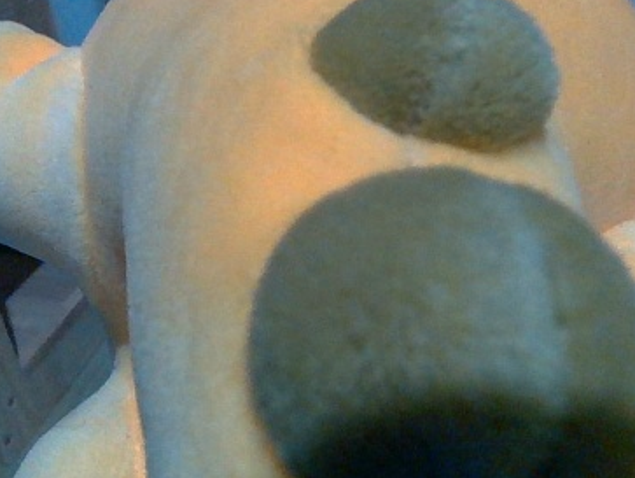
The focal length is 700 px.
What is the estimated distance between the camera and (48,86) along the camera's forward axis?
0.407 ft

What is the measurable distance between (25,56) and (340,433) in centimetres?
11.1

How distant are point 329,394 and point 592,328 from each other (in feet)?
0.080

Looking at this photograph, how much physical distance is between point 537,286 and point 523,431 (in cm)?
1.3

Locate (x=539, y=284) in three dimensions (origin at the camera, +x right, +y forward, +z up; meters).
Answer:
(0.020, 0.066, -0.004)

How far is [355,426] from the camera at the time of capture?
0.209 feet

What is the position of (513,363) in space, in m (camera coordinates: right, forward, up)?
(0.017, 0.062, -0.010)

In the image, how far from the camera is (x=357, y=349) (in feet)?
0.213

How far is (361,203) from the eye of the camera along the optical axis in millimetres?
71

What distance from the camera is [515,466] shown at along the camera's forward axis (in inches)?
2.50

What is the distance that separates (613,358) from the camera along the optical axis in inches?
2.63

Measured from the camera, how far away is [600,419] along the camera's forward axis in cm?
6.5

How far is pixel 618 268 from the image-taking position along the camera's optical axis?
2.91 inches

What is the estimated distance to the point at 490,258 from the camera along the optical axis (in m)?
0.066

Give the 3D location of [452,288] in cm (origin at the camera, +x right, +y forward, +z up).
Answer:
(1.2, 6.4, -0.4)

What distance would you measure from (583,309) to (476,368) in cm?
1.3

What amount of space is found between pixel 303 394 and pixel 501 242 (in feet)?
0.076
